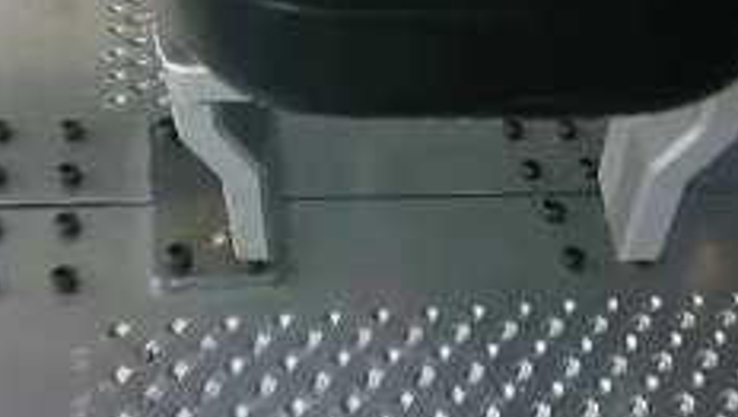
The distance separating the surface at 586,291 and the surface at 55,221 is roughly 0.222 m.
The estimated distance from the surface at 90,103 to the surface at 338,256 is 0.145 m.
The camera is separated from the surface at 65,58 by 0.474 m.
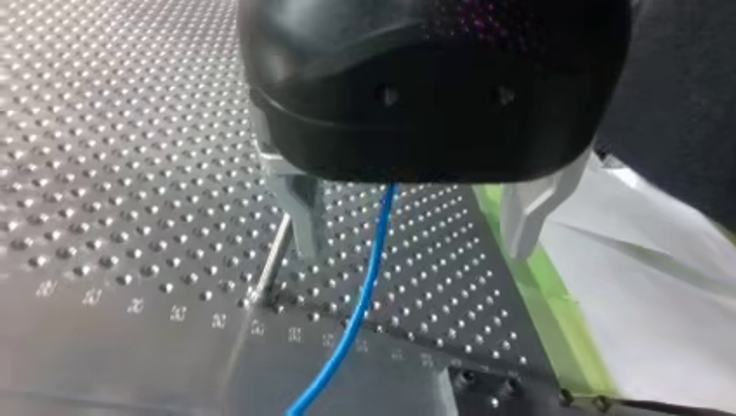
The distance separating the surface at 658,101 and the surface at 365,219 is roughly 0.608 m.
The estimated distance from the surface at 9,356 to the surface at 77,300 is 0.039 m.
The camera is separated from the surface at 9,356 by 0.217 m.
